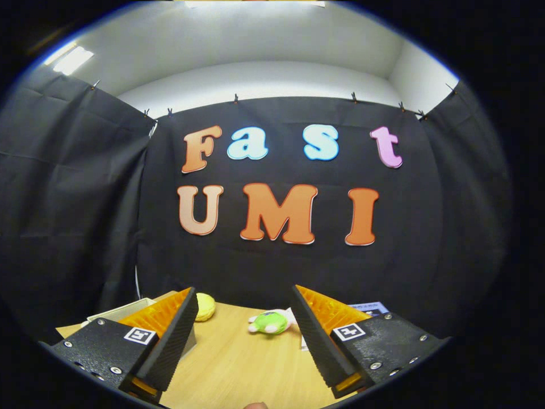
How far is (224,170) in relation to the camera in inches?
38.93

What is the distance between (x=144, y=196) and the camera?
1.033m

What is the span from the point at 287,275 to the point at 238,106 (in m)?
1.197

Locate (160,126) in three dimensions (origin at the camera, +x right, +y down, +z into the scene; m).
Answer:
(-0.846, -0.724, 1.157)

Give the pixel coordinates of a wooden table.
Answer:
(238, 358)

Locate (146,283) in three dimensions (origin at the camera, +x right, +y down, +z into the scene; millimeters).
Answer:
(-774, 575, 869)

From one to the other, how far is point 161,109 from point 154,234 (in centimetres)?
154.2

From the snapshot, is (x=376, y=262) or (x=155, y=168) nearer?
(x=376, y=262)

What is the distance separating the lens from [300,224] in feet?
2.815

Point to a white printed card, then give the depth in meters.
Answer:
[367,308], 0.538 meters

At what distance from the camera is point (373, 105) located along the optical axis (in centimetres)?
90.2

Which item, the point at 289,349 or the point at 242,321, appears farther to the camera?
the point at 242,321

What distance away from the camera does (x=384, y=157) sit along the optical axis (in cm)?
83.6

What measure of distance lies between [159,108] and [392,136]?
7.085 ft

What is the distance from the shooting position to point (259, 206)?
90.9 centimetres

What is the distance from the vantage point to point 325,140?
36.03 inches

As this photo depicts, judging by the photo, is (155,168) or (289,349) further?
(155,168)

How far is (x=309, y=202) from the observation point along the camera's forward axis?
0.870 m

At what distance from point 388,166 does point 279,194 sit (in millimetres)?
617
